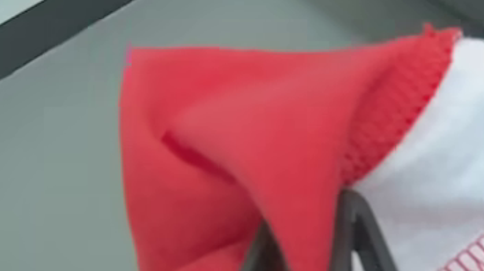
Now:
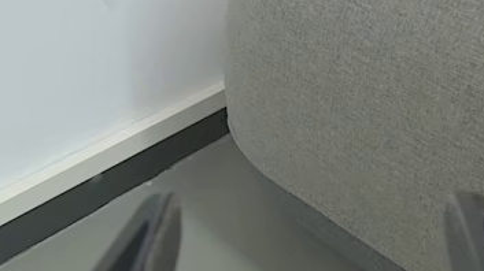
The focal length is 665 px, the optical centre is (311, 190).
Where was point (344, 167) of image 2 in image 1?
out of view
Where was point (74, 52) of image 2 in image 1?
out of view
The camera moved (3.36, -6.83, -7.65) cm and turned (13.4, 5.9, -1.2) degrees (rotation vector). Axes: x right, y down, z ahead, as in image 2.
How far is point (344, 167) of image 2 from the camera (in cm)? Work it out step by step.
Same point in image 1: out of view, so can't triangulate
Depth ≈ 46.8 cm
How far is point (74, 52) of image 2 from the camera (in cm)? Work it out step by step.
Same point in image 1: out of view, so can't triangulate
Depth ≈ 54.6 cm
